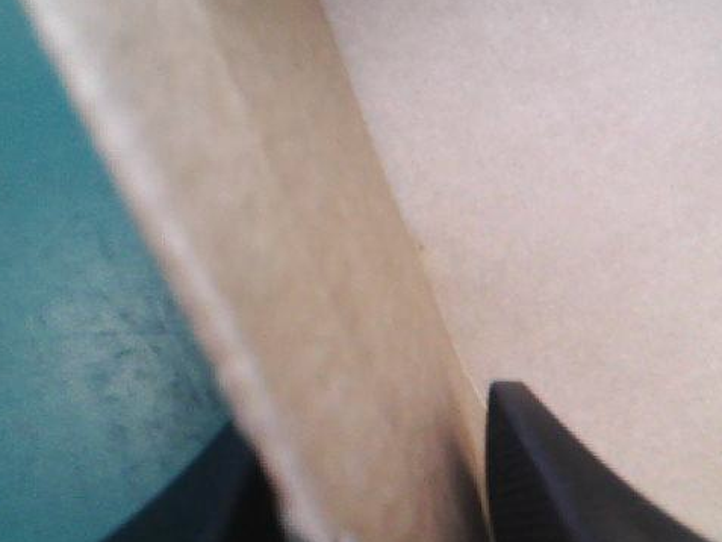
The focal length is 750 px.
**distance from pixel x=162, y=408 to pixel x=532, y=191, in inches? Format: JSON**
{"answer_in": 4.1}

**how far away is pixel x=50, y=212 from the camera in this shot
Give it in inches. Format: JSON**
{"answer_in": 7.0}

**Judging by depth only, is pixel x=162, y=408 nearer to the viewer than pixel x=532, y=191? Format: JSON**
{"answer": false}

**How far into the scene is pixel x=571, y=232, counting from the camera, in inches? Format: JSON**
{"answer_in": 6.5}

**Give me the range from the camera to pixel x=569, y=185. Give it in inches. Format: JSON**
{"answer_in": 6.4}

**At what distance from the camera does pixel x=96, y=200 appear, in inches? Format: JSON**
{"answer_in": 7.0}

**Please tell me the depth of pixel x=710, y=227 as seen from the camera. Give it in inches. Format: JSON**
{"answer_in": 6.4}

